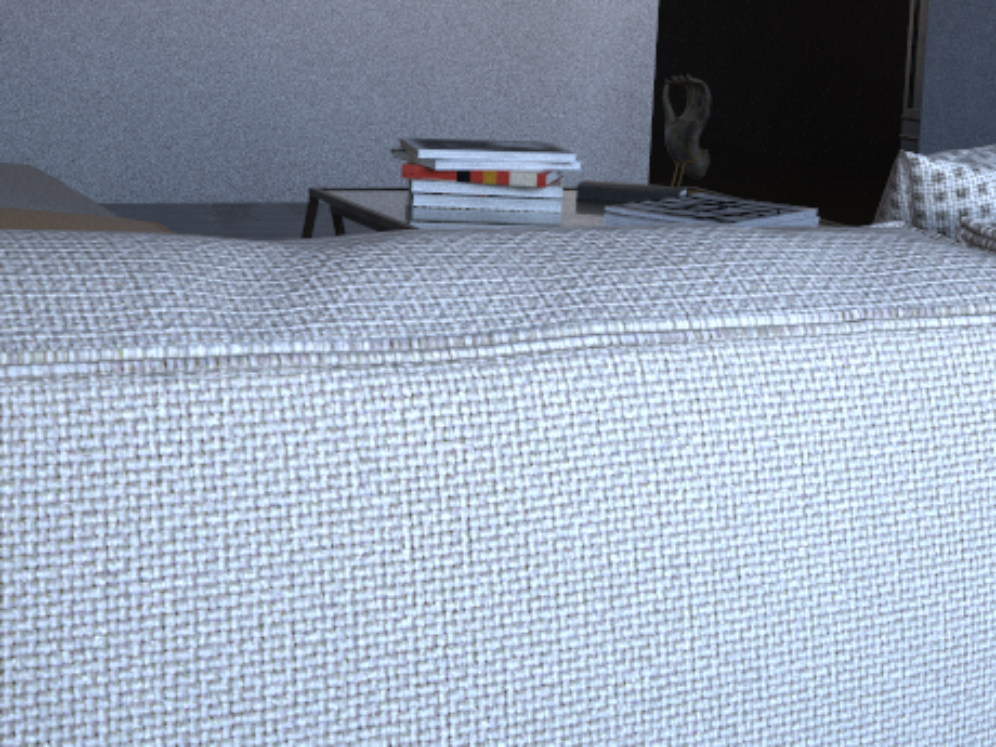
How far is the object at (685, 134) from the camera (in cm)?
349.7
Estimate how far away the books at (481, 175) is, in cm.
321.0
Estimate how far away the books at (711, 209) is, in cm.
306.9
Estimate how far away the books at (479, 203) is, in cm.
323.8
